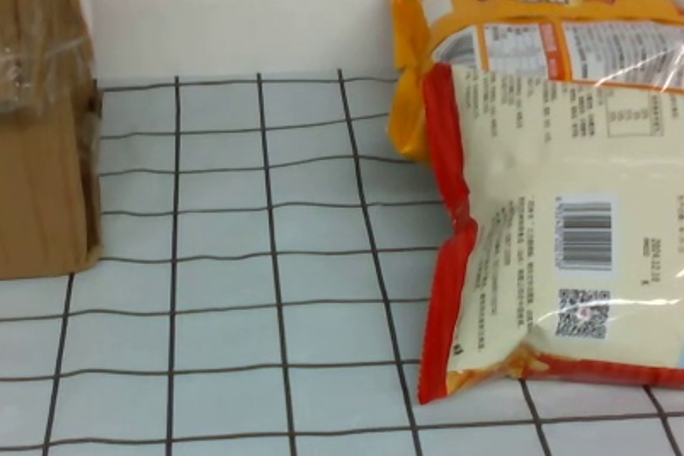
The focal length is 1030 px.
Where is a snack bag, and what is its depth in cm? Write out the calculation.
Position in the image: (625, 245)
Edges: (609, 87), (609, 380)
Size in the image = 380 - 87 = 293 px
Real size ≈ 12.0 cm
Distance = focal length · real size / size in the image = 1030 · 12.0 / 293 = 42.2 cm
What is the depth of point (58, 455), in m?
0.41
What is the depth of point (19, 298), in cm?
47.7
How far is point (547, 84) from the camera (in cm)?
44.2
